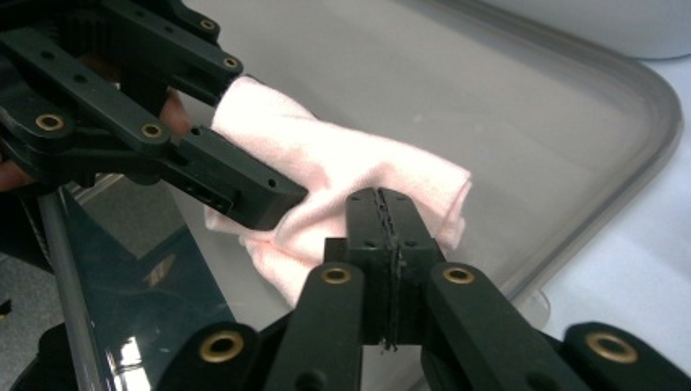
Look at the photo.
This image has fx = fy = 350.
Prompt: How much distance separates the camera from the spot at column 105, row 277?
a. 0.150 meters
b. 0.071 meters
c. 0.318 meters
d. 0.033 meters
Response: a

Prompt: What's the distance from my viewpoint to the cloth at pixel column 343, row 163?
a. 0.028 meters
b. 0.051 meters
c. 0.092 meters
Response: c

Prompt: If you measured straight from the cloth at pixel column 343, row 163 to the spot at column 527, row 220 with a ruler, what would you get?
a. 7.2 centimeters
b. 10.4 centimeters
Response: a

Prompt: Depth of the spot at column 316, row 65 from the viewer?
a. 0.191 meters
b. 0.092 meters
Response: a

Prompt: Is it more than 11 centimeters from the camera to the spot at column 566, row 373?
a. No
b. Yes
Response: a

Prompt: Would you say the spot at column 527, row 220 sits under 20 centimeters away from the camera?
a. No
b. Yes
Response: b

